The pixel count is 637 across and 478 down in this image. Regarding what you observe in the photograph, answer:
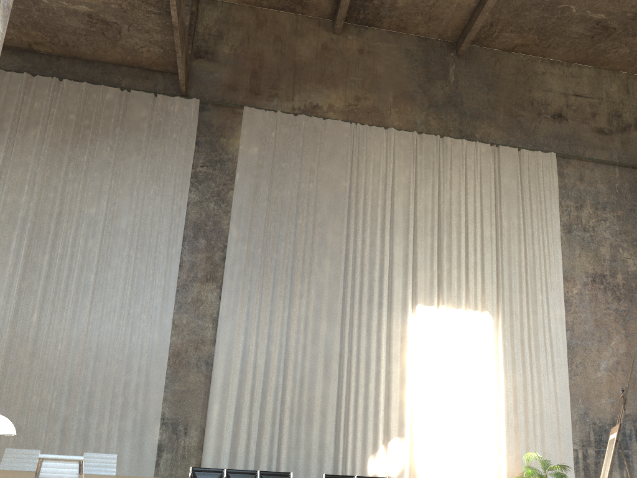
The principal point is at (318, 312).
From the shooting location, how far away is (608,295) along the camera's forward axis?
1297cm

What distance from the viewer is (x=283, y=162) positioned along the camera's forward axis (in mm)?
12212

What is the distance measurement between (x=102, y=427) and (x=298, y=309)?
4.41 m

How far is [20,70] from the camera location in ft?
38.9

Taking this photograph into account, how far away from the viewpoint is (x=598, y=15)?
12924mm

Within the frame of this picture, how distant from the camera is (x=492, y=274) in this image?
12.4 meters

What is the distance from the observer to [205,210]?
11.8 metres

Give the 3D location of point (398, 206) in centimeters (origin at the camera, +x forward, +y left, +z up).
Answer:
(1241, -181, 240)

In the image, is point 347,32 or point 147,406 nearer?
point 147,406

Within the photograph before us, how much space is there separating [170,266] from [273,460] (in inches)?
175

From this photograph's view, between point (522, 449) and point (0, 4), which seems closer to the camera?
point (0, 4)

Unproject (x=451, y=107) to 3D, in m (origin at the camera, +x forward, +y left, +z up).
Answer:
(13.50, -3.30, 5.06)

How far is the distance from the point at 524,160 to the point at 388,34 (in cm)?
464

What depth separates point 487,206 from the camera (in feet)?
42.0

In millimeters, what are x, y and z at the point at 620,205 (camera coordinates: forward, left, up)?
(13648, -7540, 2676)

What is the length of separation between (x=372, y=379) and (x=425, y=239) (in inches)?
136

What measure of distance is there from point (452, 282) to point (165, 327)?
624 cm

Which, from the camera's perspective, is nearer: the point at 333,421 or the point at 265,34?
the point at 333,421

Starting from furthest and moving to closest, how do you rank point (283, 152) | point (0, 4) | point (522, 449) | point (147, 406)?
point (283, 152) > point (522, 449) > point (147, 406) > point (0, 4)

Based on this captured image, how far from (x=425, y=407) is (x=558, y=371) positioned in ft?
10.6

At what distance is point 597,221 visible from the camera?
13.4 m

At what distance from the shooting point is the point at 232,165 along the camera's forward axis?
12.2 m

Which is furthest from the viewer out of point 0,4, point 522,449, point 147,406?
point 522,449
